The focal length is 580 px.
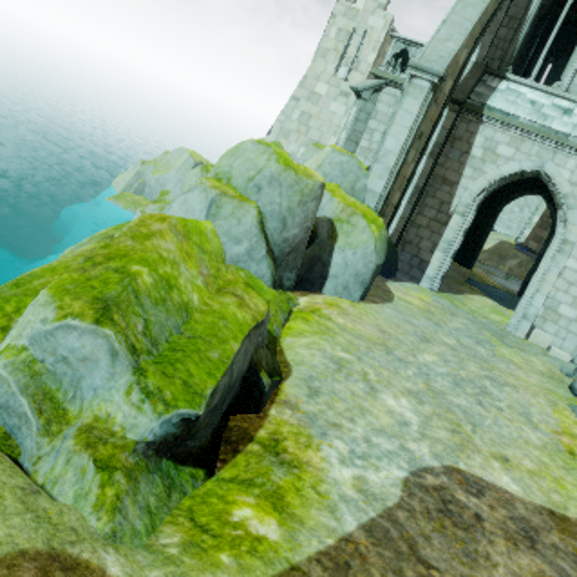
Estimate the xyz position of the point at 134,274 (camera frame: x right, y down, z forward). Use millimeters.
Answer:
(-1528, -164, 5688)

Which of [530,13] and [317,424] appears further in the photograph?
[530,13]

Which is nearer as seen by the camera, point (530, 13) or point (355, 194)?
point (355, 194)

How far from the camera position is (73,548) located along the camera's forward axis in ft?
13.0

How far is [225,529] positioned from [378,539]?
5.17ft

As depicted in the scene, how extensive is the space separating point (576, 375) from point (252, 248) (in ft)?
34.1

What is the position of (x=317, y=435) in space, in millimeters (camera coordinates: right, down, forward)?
(337, 1727, 7147)

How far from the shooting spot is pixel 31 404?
4915mm

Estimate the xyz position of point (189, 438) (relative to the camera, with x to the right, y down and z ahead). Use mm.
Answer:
(-956, 1404, 5621)

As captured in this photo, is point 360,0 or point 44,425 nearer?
point 44,425

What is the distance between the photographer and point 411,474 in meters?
7.16

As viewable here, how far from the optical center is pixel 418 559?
5.71 m

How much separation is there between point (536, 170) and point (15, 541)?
17.3m

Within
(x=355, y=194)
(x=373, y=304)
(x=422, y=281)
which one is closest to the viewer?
(x=373, y=304)

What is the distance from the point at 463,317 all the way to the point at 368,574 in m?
12.9

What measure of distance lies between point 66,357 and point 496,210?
26498 millimetres

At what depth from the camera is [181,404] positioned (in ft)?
17.1

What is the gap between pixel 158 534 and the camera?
4.79m

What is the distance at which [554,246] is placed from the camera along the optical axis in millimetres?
17600

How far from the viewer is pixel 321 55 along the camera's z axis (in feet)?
145

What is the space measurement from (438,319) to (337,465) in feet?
31.7

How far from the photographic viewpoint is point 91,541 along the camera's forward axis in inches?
162

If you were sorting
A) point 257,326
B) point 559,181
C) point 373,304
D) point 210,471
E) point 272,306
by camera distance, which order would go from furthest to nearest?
point 559,181 > point 373,304 > point 272,306 > point 257,326 > point 210,471
